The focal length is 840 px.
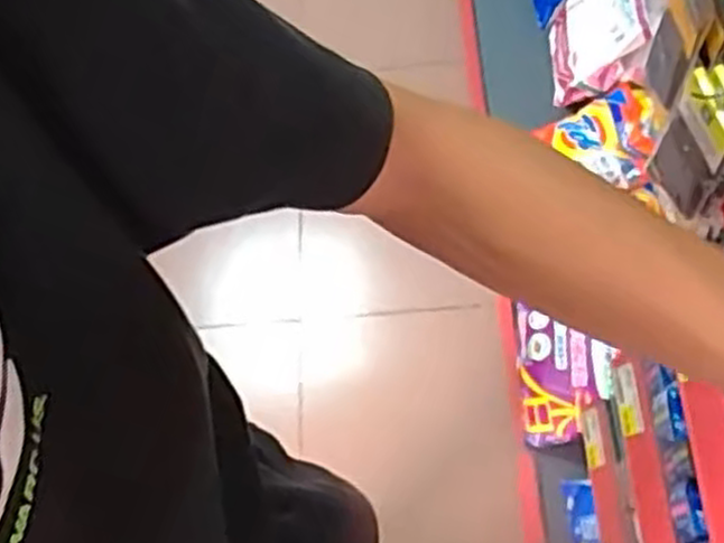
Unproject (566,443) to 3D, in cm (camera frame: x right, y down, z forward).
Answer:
(29.1, 23.8, 119.8)

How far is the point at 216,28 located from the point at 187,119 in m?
0.032

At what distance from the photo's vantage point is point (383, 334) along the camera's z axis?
145.6 cm

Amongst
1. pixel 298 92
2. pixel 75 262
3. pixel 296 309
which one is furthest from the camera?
pixel 296 309

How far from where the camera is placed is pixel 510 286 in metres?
0.356

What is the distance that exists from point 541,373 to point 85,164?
99.5 centimetres

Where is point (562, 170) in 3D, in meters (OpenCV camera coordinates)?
(0.083, -0.042, 0.337)

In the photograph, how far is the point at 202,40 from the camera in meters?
0.277

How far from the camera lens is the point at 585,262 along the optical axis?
1.052ft

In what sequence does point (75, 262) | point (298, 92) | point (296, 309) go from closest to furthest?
point (75, 262)
point (298, 92)
point (296, 309)

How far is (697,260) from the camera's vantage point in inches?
12.57

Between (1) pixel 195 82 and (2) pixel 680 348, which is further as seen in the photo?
(2) pixel 680 348

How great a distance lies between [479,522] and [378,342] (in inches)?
12.99

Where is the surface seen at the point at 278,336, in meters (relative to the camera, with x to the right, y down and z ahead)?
(-0.135, 0.103, 1.490)

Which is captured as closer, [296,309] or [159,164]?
[159,164]

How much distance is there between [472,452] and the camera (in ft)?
4.408

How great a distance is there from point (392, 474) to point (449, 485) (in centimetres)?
9.7

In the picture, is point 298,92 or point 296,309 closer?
point 298,92

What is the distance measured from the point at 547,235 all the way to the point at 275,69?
0.404 ft

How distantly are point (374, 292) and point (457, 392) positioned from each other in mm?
222

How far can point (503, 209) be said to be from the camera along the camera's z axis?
33.3cm

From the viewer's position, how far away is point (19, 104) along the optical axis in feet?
0.785

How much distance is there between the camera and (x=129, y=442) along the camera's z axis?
0.976 ft
